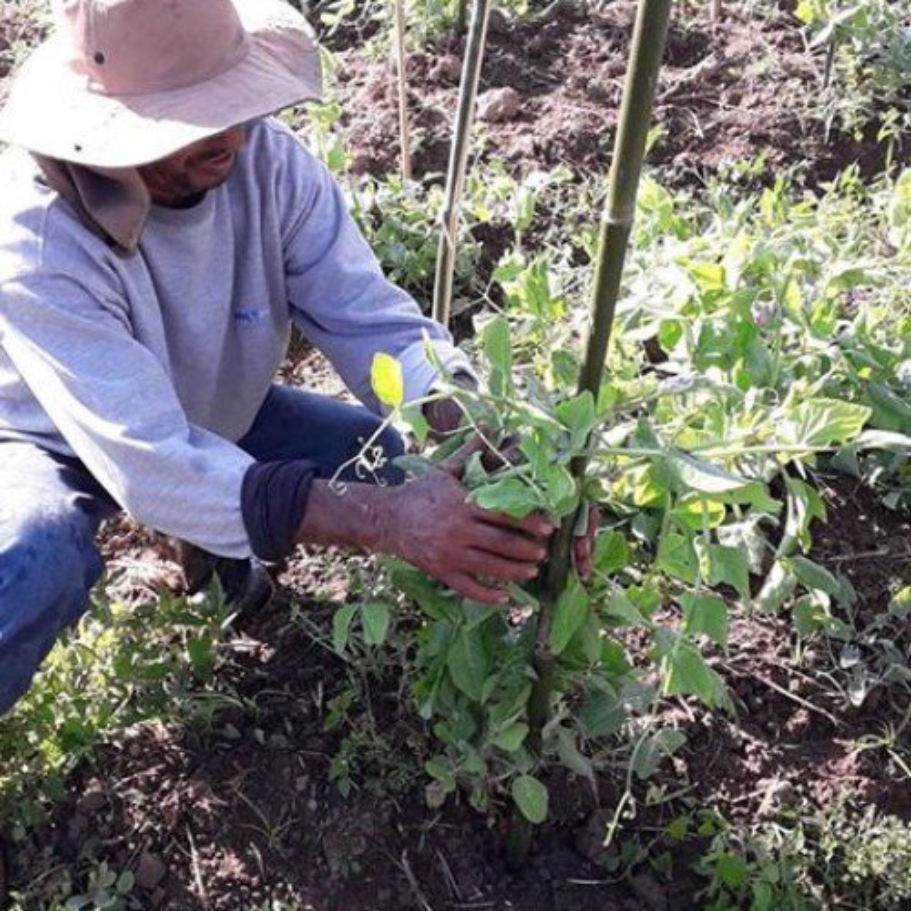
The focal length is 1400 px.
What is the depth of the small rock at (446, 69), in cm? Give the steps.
Opposite edges: (428, 71), (461, 71)
Physical size ≈ 7.3 cm
Apparent size = 461 − 428 = 33 px
Depth = focal length × physical size ÷ apparent size = 1400 × 7.3 ÷ 33 = 309.7 cm
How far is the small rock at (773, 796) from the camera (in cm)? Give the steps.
Opposite edges: (760, 798), (795, 798)
Physical size ≈ 4.5 cm
Apparent size = 795 − 760 = 35 px
Depth = focal length × physical size ÷ apparent size = 1400 × 4.5 ÷ 35 = 180.0 cm
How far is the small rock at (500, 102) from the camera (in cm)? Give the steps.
Opposite edges: (476, 105), (521, 105)
Physical size ≈ 9.6 cm
Apparent size = 521 − 476 = 45 px
Depth = focal length × physical size ÷ apparent size = 1400 × 9.6 ÷ 45 = 298.7 cm
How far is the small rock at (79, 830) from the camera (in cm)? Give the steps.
Opposite edges: (79, 812), (76, 845)
Physical size ≈ 4.3 cm
Apparent size = √((79 − 76)² + (845 − 812)²) = 33 px
Depth = focal length × physical size ÷ apparent size = 1400 × 4.3 ÷ 33 = 182.4 cm
